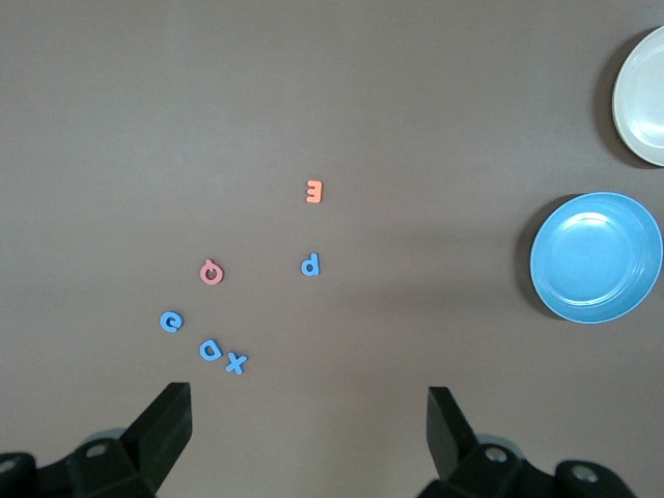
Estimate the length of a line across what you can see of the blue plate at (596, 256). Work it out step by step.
True size ≈ 19.7 cm
Edges: (548, 306), (645, 209)
Size in the image = √((645 - 548)² + (306 - 209)²) = 137 px
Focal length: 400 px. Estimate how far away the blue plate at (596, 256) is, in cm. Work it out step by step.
Distance from the camera = focal length × true size / size in the image = 400 × 19.7 / 137 = 57.5 cm
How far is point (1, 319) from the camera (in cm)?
62.2
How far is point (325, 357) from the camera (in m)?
0.638
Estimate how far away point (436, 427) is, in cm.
13.8
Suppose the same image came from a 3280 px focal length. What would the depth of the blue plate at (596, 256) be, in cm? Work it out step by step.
Distance from the camera = focal length × true size / size in the image = 3280 × 19.7 / 137 = 471.6 cm
